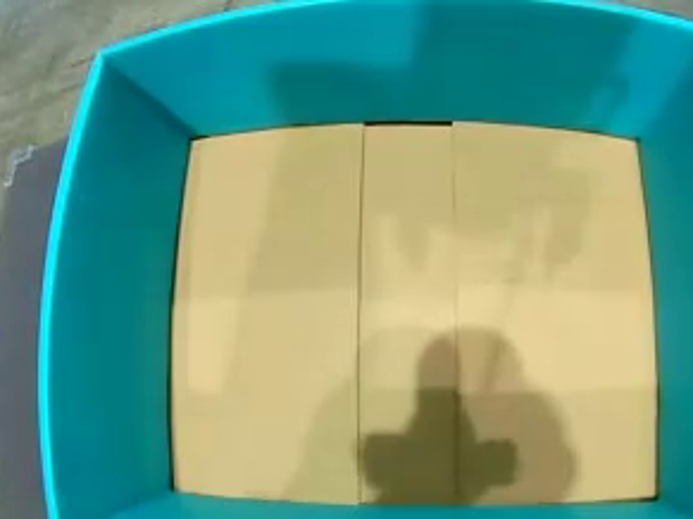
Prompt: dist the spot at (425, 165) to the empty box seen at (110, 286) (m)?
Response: About 0.230 m apart.

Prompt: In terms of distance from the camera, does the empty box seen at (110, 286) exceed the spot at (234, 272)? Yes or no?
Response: no

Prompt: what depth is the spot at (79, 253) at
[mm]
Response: The spot at (79, 253) sits about 269 mm away.

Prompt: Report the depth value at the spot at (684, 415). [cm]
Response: I'd estimate 25.4 cm.

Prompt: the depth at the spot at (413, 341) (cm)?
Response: Roughly 33.3 cm.

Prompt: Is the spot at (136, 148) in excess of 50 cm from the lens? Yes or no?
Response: no

